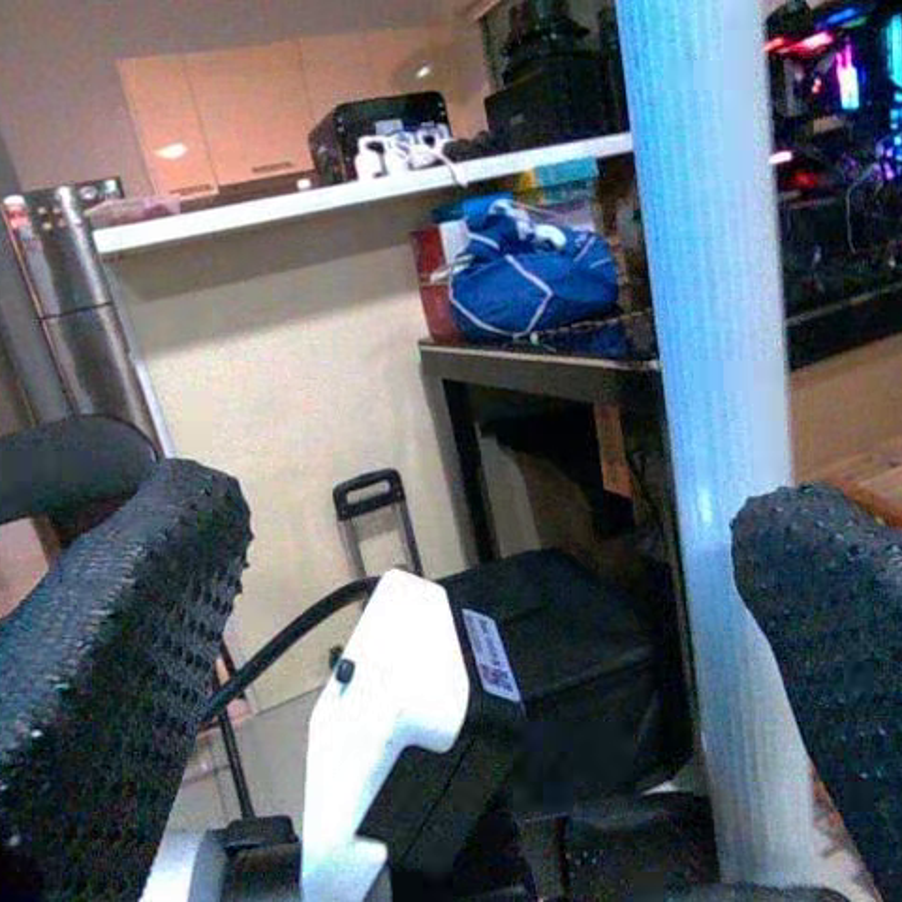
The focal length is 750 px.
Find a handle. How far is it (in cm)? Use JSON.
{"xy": [350, 508], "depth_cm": 159.0}
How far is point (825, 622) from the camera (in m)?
0.082
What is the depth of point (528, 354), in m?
1.178
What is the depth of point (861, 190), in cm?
121.3
